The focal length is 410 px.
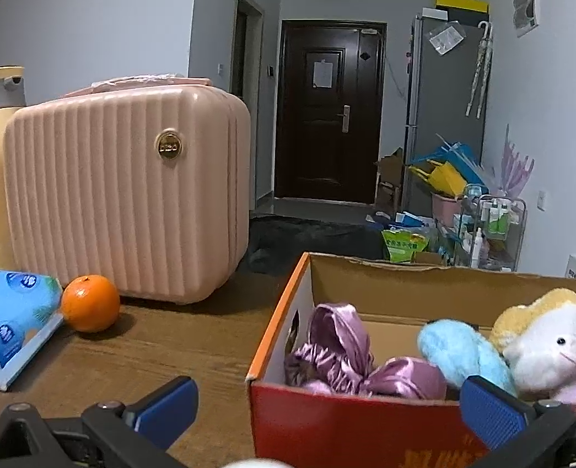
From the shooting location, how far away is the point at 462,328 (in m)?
0.288

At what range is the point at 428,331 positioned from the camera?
28.7 cm

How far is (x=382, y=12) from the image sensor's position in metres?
4.098

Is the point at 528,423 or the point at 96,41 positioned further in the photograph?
the point at 96,41

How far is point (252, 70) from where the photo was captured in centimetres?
391.5

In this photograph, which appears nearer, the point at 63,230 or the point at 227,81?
the point at 63,230

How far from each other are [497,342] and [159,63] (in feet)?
9.033

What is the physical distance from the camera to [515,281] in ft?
1.263

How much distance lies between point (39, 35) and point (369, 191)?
3.827 meters

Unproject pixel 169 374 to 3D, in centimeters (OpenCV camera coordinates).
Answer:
(-10.4, 11.7, 32.9)

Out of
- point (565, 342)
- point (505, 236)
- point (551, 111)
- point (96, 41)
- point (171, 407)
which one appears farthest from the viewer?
point (96, 41)

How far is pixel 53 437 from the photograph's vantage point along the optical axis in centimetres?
7.1

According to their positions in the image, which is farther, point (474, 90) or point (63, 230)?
point (474, 90)

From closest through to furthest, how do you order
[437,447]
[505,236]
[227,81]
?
1. [437,447]
2. [505,236]
3. [227,81]

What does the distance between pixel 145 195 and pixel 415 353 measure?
31.0cm

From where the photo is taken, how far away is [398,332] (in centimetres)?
40.3

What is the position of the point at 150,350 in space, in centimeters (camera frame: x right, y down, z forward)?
(-13.2, 10.6, 36.2)

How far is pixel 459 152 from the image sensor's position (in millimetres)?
2353

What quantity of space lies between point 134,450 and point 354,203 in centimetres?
479.4

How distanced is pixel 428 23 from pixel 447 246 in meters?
1.599

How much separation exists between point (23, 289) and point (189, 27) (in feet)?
8.386

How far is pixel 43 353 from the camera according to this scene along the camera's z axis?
0.342 m

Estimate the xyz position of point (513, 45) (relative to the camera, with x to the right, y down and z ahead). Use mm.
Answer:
(1274, -1152, 1980)
